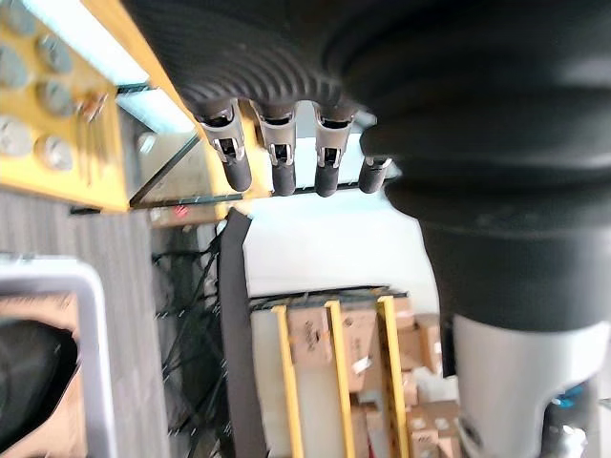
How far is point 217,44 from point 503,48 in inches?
2.53

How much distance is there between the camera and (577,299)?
6.2cm

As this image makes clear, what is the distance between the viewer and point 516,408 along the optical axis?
0.274 feet

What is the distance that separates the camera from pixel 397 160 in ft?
0.23

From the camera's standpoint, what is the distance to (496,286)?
0.07 metres

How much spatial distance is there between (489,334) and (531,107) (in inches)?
2.19

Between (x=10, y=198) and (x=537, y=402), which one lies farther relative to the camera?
(x=10, y=198)

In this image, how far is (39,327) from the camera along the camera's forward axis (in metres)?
0.33

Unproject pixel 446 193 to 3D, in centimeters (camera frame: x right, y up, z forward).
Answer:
(3.0, 1.0, 6.6)

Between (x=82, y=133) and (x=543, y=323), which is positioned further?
(x=82, y=133)

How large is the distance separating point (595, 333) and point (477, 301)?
2.6cm

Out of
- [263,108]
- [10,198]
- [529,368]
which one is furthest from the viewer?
[10,198]

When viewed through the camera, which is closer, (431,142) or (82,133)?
(431,142)

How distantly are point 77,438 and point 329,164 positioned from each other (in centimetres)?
50.7

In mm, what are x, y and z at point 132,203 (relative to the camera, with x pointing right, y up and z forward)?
(-615, 118, 985)

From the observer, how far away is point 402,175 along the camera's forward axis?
0.07 m

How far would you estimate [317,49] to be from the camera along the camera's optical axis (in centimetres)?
6.9

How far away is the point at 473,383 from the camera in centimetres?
9.0

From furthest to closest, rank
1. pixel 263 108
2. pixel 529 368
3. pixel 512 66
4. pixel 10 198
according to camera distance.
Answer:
pixel 10 198 > pixel 263 108 > pixel 529 368 > pixel 512 66

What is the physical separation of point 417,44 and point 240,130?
89mm

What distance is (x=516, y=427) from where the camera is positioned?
0.09 metres

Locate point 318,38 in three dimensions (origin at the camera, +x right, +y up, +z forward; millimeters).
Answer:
(1, 46, 66)
